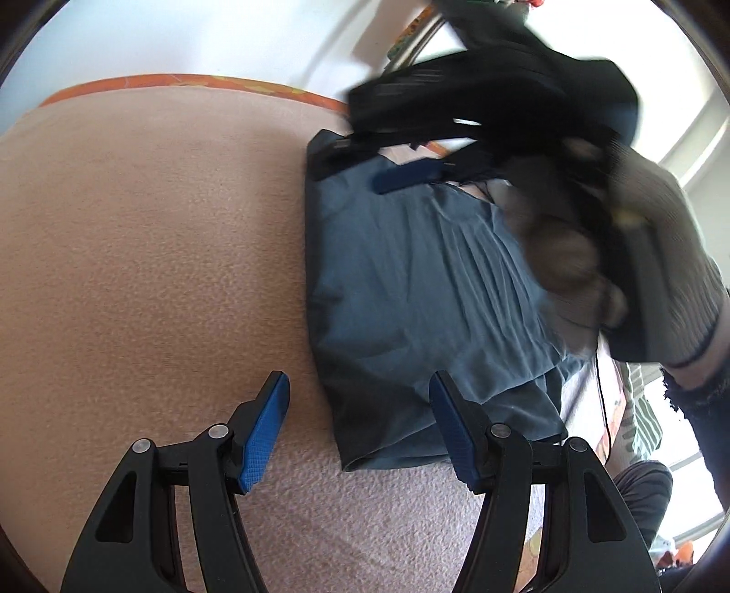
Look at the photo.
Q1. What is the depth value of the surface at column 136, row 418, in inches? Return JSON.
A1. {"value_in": 3.1}

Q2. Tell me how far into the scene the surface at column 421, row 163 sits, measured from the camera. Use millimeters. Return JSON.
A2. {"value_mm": 165}

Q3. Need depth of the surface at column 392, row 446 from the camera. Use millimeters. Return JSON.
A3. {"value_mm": 111}

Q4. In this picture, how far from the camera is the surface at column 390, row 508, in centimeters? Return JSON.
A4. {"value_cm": 10.5}

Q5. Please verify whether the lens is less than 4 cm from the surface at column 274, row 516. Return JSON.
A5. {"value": false}

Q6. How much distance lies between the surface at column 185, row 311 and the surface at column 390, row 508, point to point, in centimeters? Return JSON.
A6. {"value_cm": 13.3}

